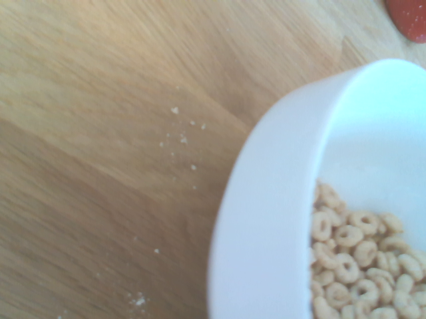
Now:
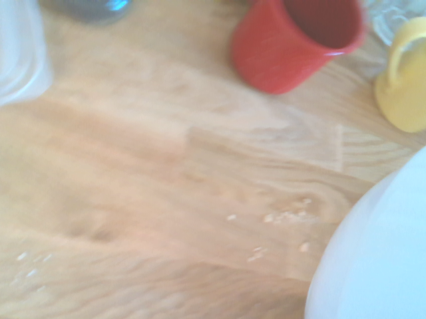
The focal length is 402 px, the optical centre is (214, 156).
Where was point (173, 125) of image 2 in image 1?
[333, 23]
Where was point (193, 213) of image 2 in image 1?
hidden
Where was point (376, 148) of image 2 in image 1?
out of view
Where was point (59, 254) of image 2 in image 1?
[215, 130]
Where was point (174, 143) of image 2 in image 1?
[332, 46]
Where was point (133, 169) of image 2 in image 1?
[295, 55]
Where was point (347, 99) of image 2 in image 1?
out of view
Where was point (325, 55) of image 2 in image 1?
out of view
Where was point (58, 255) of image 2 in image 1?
[214, 130]
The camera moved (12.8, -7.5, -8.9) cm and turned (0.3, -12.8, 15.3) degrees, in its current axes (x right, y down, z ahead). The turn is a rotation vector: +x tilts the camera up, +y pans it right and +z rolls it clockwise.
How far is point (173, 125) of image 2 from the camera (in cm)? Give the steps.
In image 1: (333, 23)
Lens distortion: small
Without the rotation = (333, 23) rotated by (-0.3, 12.8, -15.3) degrees = (393, -28)
Disparity in x = 393 - 173 = 220 px
Pixels from centre = 393 - 214 = 179 px
Depth = (focal length * move right - pixels from centre * move ahead) / disparity = (402 * 12.8 - 179 * (-8.9)) / 220 = (5145.6 - (-1593.1)) / 220 = 6738.7 / 220 = 30.6 cm
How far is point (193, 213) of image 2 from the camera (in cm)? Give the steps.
In image 1: hidden, so can't triangulate
Estimated depth ~ 29.2 cm
